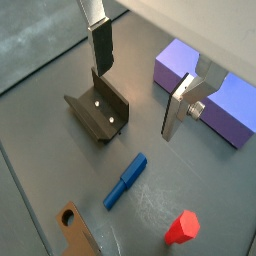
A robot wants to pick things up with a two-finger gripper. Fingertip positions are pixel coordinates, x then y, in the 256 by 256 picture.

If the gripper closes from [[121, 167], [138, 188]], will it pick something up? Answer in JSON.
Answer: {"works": true}

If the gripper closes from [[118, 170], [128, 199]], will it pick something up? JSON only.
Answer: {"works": true}

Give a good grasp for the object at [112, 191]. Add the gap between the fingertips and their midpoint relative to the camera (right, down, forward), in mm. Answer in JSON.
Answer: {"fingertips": [[117, 172], [133, 193]], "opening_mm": 43, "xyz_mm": [1, 78, 295]}

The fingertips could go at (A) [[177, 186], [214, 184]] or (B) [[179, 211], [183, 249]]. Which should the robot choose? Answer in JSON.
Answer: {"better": "B", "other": "misses"}

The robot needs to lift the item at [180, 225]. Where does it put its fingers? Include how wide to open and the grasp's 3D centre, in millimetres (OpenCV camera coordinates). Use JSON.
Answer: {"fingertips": [[172, 207], [191, 253]], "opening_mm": 44, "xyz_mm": [73, 99, 201]}

